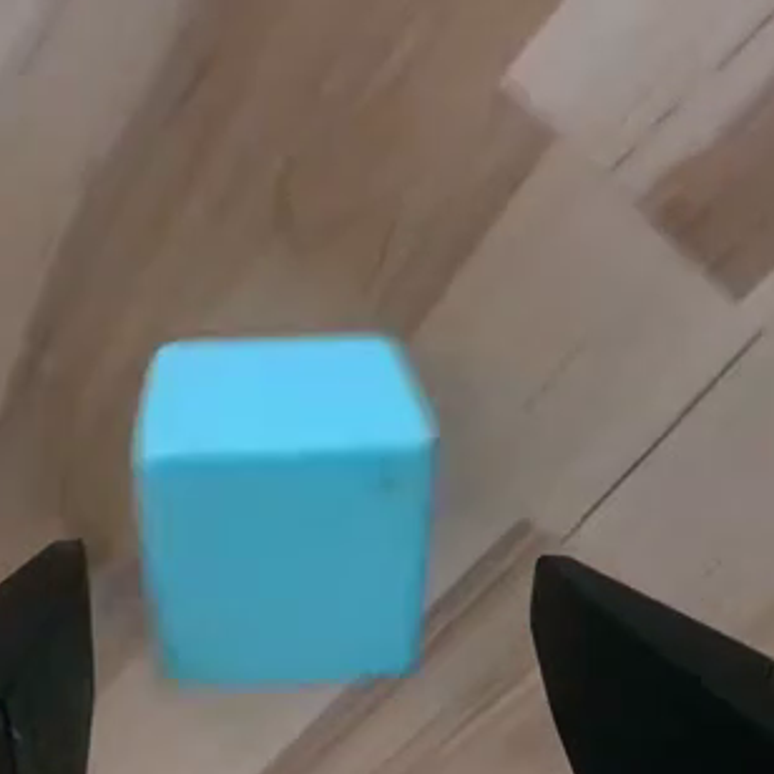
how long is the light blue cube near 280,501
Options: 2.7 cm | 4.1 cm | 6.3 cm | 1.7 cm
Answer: 4.1 cm
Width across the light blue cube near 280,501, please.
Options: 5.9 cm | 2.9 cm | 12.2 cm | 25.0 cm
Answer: 2.9 cm
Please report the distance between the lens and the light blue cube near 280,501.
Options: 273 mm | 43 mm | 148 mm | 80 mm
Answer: 80 mm
